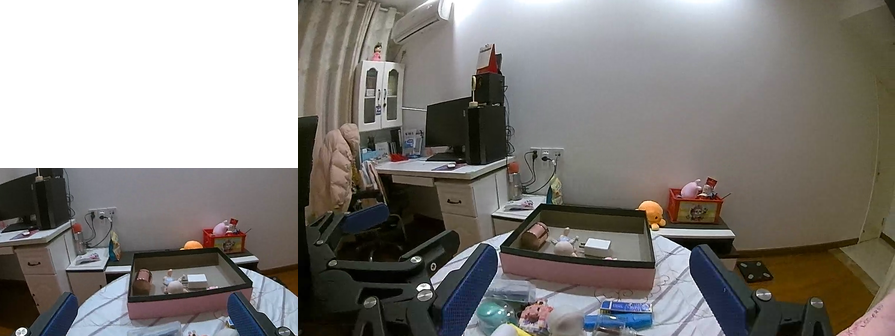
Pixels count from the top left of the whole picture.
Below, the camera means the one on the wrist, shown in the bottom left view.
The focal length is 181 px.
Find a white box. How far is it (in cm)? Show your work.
Position in the image: (196, 281)
Edge pixels: (187, 281), (207, 280)
Apparent span = sqrt((207 - 187)**2 + (281 - 280)**2) = 20 px
True span ~ 5.1 cm
Depth = focal length * true span / apparent span = 181 * 5.1 / 20 = 46.2 cm
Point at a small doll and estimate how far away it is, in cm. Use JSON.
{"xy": [174, 284], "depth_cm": 41.4}
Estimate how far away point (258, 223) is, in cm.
153.8
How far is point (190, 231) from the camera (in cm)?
154.6
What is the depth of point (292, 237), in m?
1.591
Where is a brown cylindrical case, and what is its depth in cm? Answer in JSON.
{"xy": [142, 281], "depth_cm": 43.0}
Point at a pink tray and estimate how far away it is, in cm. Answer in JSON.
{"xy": [185, 306], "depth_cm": 35.5}
